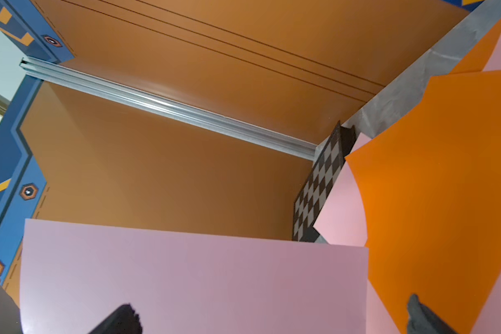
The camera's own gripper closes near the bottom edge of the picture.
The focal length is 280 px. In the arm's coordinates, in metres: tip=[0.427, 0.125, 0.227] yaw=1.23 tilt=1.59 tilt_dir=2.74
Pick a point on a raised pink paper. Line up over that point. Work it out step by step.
Raised pink paper: at (192, 318)
Going straight down, the gripper lands: right of the picture
Offset right in the picture ≈ -0.062 m
Offset up in the picture ≈ 0.042 m
Picture right, in the arm's axes = (cos(yaw), sin(yaw)) = (cos(1.23), sin(1.23)) = (0.334, 0.942)
Picture up, in the arm's axes = (-sin(yaw), cos(yaw)) = (-0.942, 0.334)
Move = offset right × picture right + offset up × picture up = -0.062 × (0.334, 0.942) + 0.042 × (-0.942, 0.334) = (-0.060, -0.044) m
New position = tip + move = (0.427, 0.125) + (-0.060, -0.044) = (0.367, 0.081) m
Distance to move = √((-0.060)² + (-0.044)²) = 0.074 m
Lined up to begin with (within 0.02 m)? 0.074 ≥ 0.02, so no
